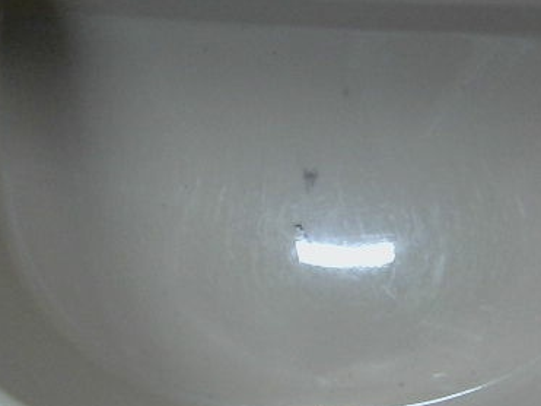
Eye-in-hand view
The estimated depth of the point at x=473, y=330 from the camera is 20.1 centimetres.
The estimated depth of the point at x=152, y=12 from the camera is 22.4 centimetres.
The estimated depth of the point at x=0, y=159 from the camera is 21.5 centimetres.
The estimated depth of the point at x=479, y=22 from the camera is 22.2 centimetres.
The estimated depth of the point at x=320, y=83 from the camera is 22.3 centimetres.
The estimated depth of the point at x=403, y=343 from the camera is 20.1 centimetres.
